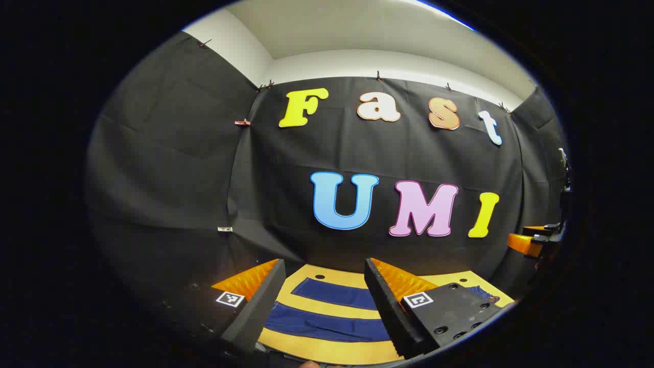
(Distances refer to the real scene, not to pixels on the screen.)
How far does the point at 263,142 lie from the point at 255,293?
926 mm

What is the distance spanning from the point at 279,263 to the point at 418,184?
2.420 ft

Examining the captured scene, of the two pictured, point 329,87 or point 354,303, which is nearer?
point 354,303

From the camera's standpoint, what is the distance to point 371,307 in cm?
46.5

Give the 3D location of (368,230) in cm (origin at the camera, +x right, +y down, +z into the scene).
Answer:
(20.8, 24.4, 76.0)

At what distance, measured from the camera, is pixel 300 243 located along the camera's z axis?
84.0 centimetres

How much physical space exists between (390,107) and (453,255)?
1.002 m

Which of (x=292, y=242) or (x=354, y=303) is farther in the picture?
(x=292, y=242)

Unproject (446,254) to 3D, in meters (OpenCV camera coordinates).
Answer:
(0.672, 0.427, 0.659)

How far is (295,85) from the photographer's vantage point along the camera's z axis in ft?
2.753

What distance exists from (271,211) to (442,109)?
3.848 feet

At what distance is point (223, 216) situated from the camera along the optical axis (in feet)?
2.381

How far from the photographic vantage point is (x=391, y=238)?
2.409ft

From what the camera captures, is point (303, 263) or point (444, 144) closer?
point (444, 144)

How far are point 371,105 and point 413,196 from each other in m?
0.563

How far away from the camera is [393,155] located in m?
0.714

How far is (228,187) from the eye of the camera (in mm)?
781

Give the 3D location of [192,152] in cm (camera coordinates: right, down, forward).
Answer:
(-61.6, -18.1, 55.3)

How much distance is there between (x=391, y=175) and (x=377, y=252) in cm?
45.1

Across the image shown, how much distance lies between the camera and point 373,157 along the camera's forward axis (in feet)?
2.412

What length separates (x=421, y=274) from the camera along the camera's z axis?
0.710m
